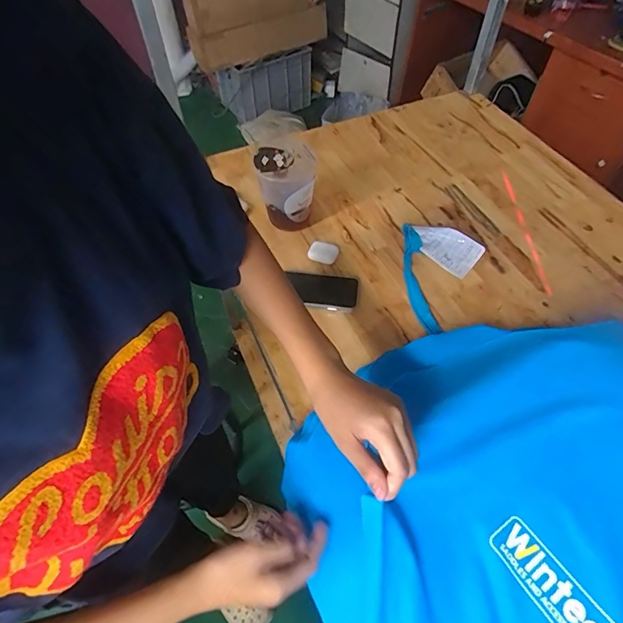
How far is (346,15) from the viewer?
2.392 meters

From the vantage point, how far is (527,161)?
3.125 ft

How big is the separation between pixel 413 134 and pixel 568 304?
1.765 feet

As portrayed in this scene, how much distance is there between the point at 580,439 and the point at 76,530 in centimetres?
53.1

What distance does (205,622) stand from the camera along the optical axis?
1.209 metres

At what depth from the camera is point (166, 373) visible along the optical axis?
316mm

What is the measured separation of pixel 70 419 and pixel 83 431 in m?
0.012

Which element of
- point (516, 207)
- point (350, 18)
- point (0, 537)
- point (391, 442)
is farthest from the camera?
point (350, 18)

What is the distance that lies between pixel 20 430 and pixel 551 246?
870 mm

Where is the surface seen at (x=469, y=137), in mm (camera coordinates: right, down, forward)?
(375, -414, 1009)

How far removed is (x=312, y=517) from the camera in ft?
1.608

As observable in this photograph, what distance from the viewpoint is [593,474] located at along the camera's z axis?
49.1cm

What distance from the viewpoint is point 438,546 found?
0.439 m

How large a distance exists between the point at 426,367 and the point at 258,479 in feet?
3.154

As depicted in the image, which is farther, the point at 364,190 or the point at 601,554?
the point at 364,190

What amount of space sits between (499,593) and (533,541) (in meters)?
0.066

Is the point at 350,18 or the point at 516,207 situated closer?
the point at 516,207

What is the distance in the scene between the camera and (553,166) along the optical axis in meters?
0.926

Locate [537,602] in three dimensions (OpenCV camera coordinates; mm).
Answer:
(229, 294, 429)

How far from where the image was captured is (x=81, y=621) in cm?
35.5

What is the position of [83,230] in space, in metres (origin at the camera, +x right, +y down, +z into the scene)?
(-0.129, -0.046, 0.240)

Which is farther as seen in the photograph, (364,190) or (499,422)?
(364,190)

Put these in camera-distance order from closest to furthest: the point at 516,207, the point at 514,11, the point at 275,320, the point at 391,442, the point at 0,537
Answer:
the point at 0,537 → the point at 391,442 → the point at 275,320 → the point at 516,207 → the point at 514,11
